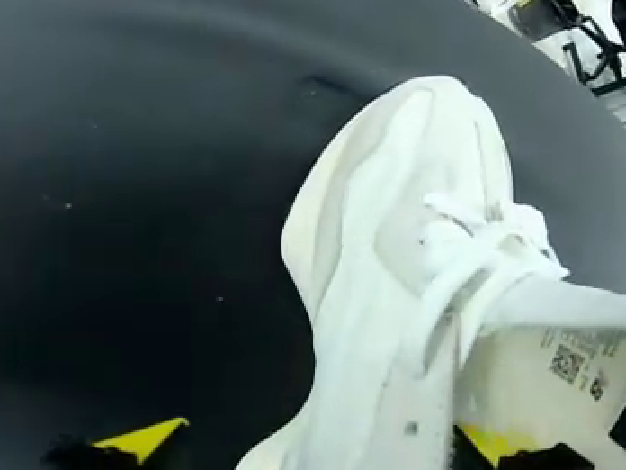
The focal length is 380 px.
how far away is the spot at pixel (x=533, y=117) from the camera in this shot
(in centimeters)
25.9
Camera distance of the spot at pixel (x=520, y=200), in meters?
0.239
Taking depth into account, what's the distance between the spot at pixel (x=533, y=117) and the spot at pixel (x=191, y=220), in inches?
10.4
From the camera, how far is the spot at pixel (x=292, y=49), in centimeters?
19.7
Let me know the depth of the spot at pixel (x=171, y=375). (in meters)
0.156
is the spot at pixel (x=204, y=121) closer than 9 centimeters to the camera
No.
